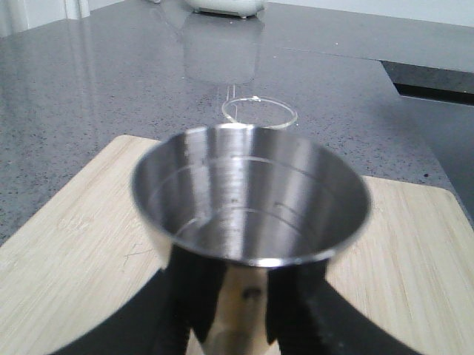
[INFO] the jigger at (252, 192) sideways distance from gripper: 0.4 cm right.
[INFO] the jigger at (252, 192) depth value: 9.9 cm.
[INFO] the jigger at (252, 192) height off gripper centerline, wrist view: 2.9 cm up.
